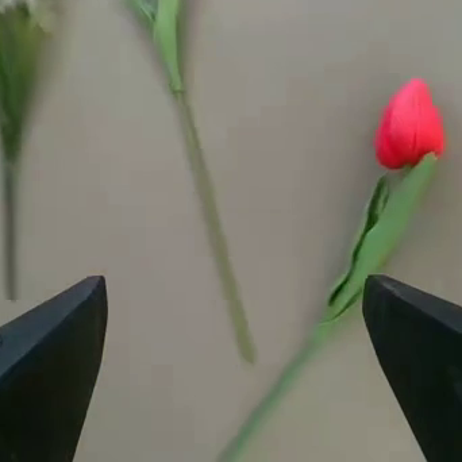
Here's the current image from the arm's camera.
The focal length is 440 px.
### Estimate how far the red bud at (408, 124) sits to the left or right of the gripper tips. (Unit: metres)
right: 0.091 m

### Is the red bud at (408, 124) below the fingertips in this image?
no

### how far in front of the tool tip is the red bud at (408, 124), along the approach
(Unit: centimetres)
12.3 cm

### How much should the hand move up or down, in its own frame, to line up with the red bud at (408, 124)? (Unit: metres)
up: 0.023 m

